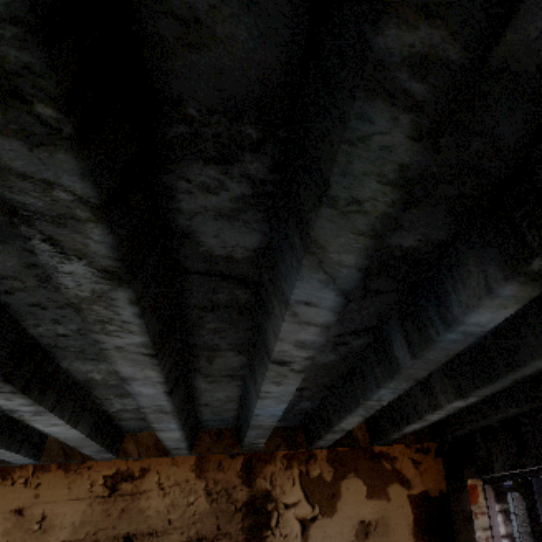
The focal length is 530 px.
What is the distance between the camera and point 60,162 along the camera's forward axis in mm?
836

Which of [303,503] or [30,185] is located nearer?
[30,185]

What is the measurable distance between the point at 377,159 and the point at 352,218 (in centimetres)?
19

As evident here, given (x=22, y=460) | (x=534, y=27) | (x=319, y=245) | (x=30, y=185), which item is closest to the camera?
(x=534, y=27)

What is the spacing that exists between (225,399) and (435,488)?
87.6 inches

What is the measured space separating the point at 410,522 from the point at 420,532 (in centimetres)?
10

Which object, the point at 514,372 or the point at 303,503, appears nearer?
the point at 514,372

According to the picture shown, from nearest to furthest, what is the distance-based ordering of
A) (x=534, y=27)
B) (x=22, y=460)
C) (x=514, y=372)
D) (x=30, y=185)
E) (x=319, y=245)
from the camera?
(x=534, y=27), (x=30, y=185), (x=319, y=245), (x=514, y=372), (x=22, y=460)

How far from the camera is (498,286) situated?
1302mm

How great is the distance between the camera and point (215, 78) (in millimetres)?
889

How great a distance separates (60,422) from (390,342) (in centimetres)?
168

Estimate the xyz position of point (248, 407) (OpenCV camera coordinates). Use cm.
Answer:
(-10, 72, 293)

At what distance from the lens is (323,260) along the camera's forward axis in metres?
1.15

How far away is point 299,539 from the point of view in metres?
4.15

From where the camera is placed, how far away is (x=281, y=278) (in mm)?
1390

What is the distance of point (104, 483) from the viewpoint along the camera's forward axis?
4.23 m

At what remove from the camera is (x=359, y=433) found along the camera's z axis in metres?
4.35

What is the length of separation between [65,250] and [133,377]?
1.03 metres

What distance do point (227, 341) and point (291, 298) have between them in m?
0.92

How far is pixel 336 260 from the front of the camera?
1150 mm

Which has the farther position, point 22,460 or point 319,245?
point 22,460

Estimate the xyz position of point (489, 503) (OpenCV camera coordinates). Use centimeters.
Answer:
(166, 174, 388)

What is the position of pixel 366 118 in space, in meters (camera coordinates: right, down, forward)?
(0.14, -0.22, 0.73)
